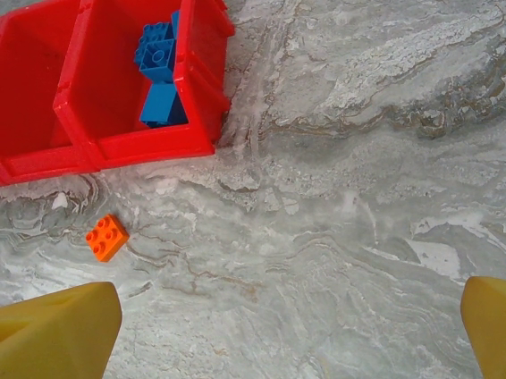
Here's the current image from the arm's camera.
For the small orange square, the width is 0.035m.
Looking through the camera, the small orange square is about 0.315m away.
